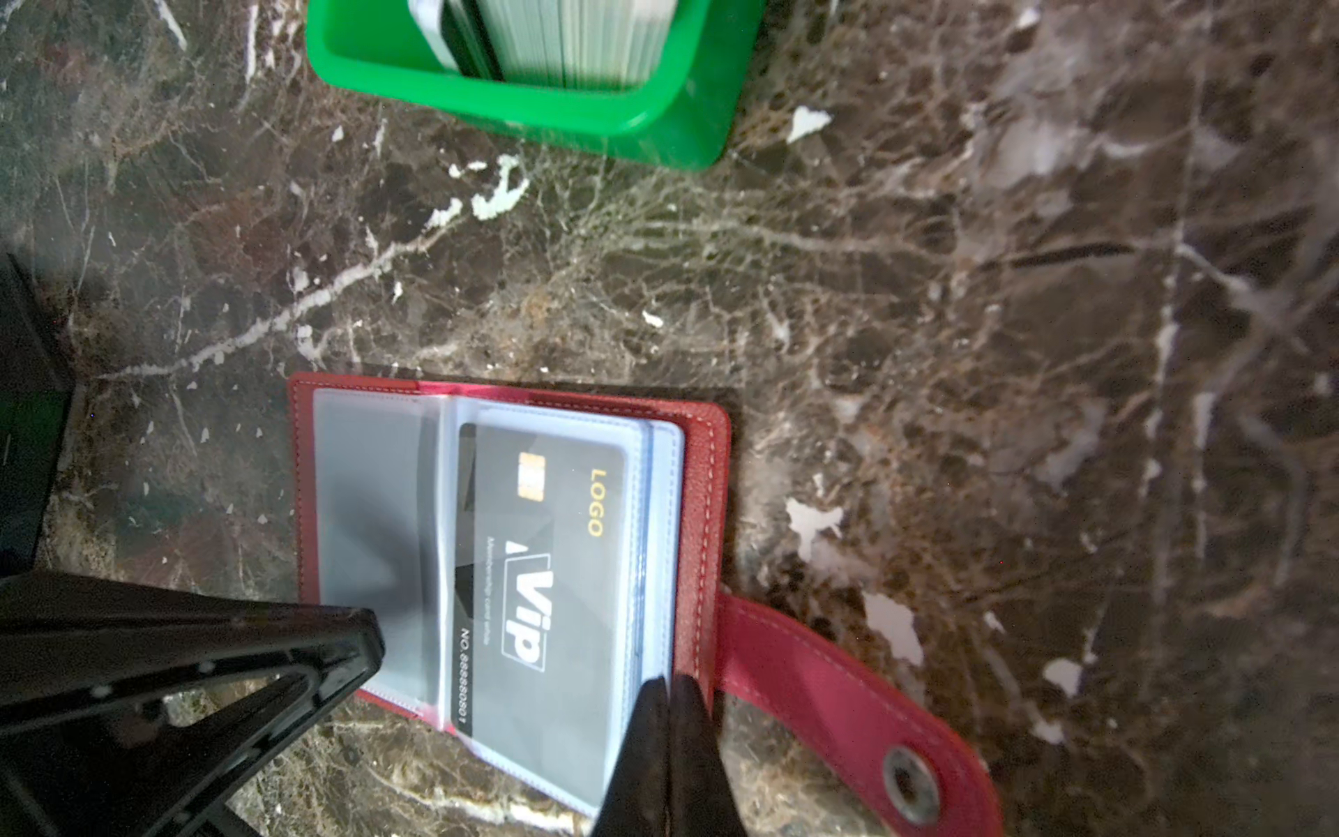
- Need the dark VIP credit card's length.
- approx. 8.5 cm
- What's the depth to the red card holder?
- approx. 10.1 cm
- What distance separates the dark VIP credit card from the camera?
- approx. 11.8 cm
